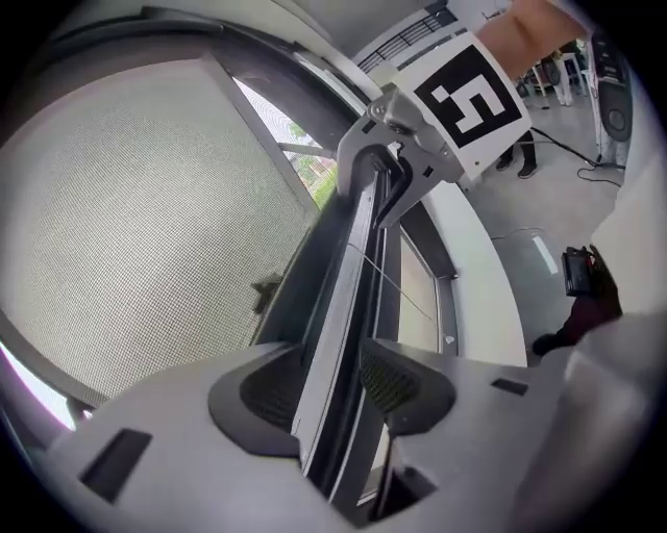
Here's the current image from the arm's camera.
Depth-wise, the spot at pixel (456, 298) exceeds the spot at pixel (235, 298) by 0.350 m.
Between the spot at pixel (475, 285) and the spot at pixel (295, 243), the nearer to the camera turns out to be the spot at pixel (295, 243).
Seen from the camera, the spot at pixel (197, 232) lies at a depth of 0.284 m.
The spot at pixel (235, 298) and the spot at pixel (222, 227) are 0.176 m apart.
From the viewpoint of this photo, the spot at pixel (256, 271) is 0.400 m away.
The spot at pixel (197, 232) and the spot at pixel (256, 271) are 0.175 m apart.
